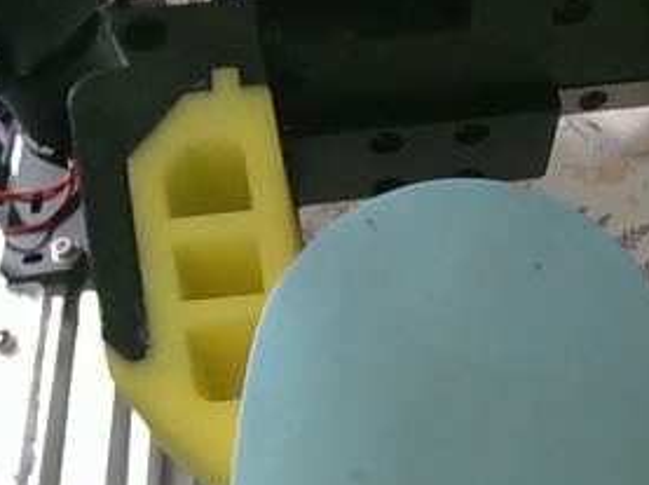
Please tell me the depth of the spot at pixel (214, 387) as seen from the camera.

The estimated depth of the spot at pixel (214, 387) from the camera is 11.9 centimeters.

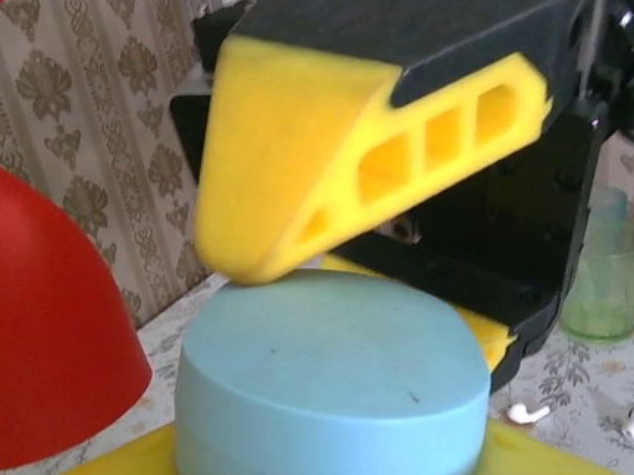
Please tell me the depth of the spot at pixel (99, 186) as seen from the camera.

The estimated depth of the spot at pixel (99, 186) from the camera is 65.8 centimeters.

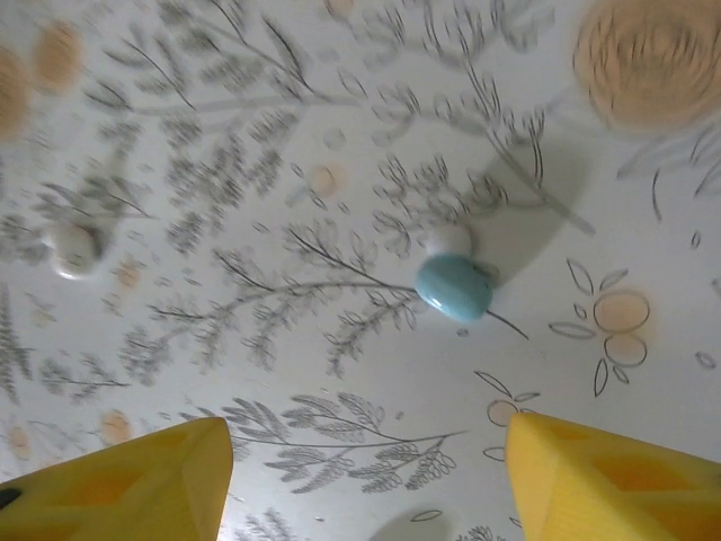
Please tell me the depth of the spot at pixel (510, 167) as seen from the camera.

The estimated depth of the spot at pixel (510, 167) from the camera is 12.0 centimeters.

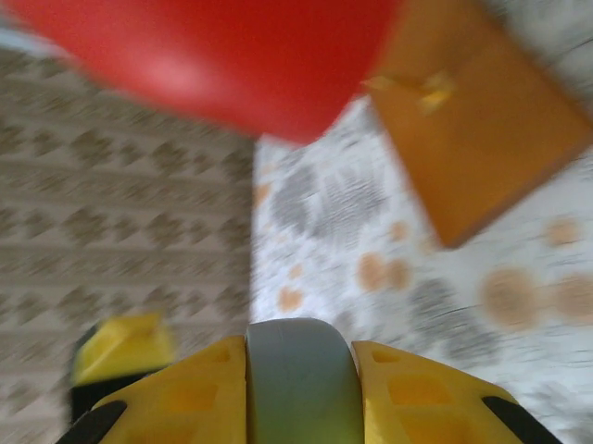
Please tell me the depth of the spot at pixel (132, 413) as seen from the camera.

The estimated depth of the spot at pixel (132, 413) from the camera is 6.0 centimeters.

